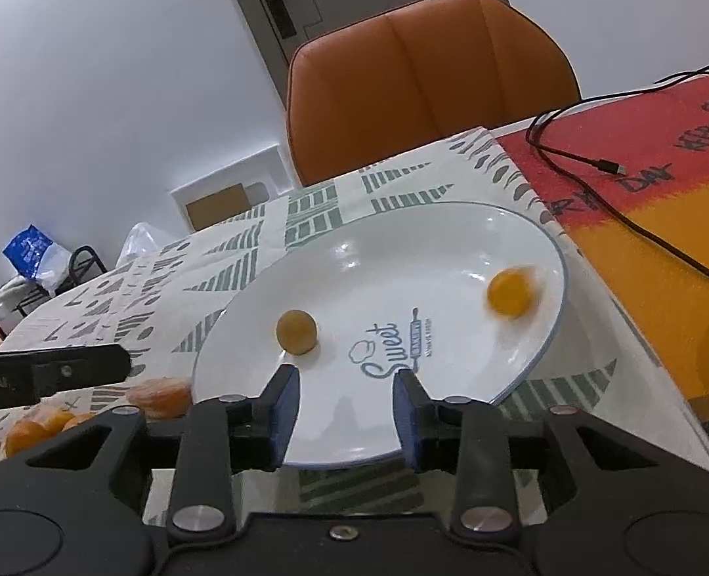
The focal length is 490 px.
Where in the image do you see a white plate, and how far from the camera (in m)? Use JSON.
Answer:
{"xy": [396, 248], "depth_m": 0.324}

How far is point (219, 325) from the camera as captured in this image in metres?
0.298

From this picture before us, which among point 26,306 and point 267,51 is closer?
point 267,51

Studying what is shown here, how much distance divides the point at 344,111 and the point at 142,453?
2.321 ft

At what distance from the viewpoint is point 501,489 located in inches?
2.57

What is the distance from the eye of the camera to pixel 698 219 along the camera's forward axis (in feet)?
0.866

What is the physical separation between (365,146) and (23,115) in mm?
1665

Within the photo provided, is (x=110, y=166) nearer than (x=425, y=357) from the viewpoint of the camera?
No

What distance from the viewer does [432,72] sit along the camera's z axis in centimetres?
74.5

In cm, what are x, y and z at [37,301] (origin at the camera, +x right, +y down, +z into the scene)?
(-141.8, 7.9, 187.1)

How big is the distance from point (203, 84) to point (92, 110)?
467 mm

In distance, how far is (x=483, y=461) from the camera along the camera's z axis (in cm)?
7.4

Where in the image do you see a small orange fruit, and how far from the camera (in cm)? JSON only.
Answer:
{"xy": [509, 292], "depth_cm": 23.5}

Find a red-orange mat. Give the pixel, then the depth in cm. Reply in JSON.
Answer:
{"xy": [658, 195], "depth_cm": 30.3}

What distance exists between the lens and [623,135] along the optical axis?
1.301 ft

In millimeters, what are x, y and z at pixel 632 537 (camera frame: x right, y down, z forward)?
(35, 32, 49)

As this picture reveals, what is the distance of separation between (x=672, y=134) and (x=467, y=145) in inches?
8.09

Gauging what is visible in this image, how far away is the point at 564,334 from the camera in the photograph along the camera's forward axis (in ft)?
0.752

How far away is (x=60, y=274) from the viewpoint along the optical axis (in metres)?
1.745

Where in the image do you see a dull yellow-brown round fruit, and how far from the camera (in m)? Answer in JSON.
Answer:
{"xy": [297, 331], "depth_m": 0.292}

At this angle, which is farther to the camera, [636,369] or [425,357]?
[425,357]
